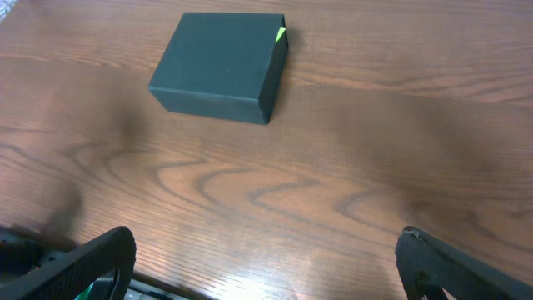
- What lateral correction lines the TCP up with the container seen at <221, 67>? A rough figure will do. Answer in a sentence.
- The horizontal offset in the image from the tool tip to the container seen at <221, 67> is 72 millimetres left.
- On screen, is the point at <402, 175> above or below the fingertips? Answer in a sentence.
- The point at <402, 175> appears above the fingertips in the camera image.
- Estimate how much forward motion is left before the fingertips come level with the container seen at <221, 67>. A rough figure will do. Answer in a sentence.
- The along-axis distance from the fingertips to the container seen at <221, 67> works out to 388 millimetres.
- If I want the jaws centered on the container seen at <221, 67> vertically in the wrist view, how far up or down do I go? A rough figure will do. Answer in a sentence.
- In the gripper frame, the vertical correction needed to align with the container seen at <221, 67> is 8 millimetres up.
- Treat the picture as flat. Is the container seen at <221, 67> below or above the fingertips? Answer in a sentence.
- The container seen at <221, 67> appears above the fingertips in the picture.
